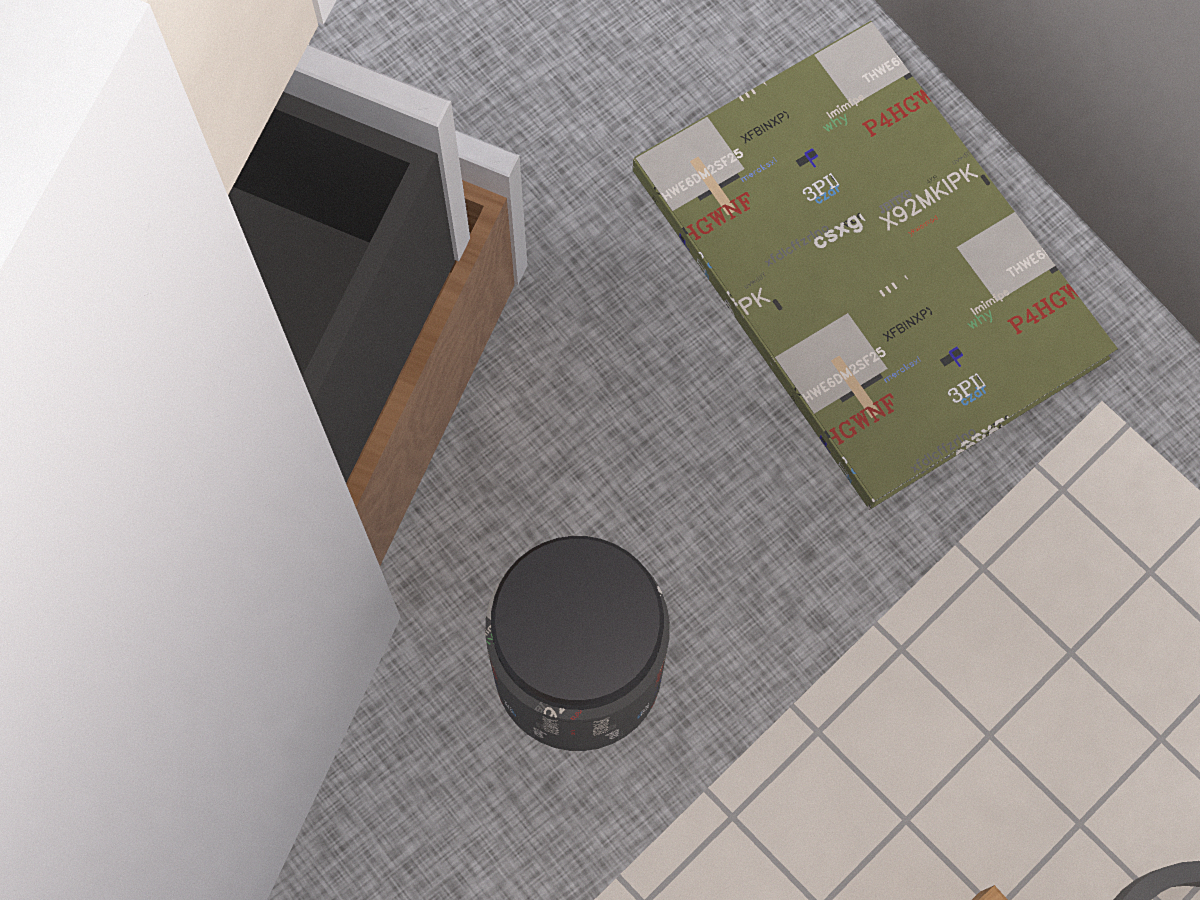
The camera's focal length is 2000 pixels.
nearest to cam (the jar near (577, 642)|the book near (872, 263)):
The jar
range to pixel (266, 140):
819 millimetres
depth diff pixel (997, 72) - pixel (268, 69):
980 millimetres
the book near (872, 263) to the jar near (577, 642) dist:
287 millimetres
